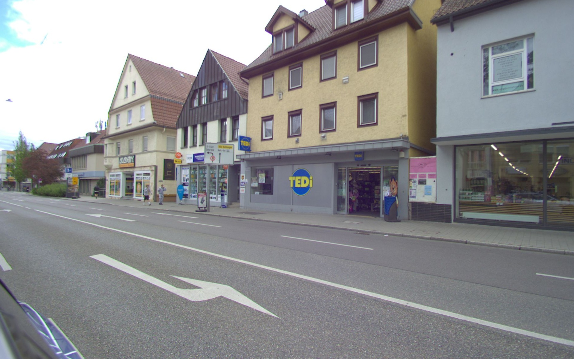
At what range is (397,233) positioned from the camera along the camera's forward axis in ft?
31.8

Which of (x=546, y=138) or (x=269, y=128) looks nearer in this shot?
(x=546, y=138)

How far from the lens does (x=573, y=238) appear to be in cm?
841

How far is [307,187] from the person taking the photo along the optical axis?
53.4 ft

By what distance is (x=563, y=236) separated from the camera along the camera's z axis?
8660 millimetres

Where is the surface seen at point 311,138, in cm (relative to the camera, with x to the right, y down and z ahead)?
(156, -212, 1630)

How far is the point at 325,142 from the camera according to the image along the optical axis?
1565 cm

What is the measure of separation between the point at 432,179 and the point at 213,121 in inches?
616

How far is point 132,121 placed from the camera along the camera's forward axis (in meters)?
31.8

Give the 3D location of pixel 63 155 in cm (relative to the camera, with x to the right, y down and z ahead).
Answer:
(-5690, -579, 7741)

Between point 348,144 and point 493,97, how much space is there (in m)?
5.86

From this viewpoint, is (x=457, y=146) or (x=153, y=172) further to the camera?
(x=153, y=172)

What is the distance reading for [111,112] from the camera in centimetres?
3479

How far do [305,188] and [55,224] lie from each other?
11222 millimetres

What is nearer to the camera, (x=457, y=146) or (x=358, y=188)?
(x=457, y=146)

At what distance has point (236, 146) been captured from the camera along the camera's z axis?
801 inches

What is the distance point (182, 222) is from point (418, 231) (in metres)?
9.19

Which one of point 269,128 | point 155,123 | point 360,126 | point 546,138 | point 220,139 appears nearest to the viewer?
point 546,138

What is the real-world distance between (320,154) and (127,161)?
24567 millimetres

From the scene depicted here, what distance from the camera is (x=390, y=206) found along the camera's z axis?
12329 millimetres

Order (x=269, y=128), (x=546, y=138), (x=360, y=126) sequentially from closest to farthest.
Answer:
(x=546, y=138) < (x=360, y=126) < (x=269, y=128)

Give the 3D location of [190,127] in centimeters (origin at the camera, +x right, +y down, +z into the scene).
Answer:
(-748, -401, 2432)

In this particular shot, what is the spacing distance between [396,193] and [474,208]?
3.04m
